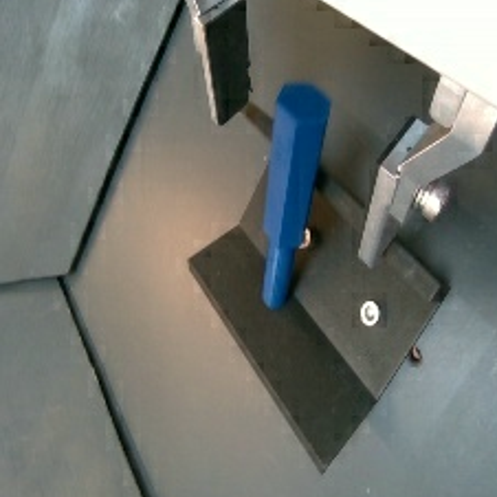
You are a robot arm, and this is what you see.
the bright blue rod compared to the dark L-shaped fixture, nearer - The bright blue rod.
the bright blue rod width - 2 cm.
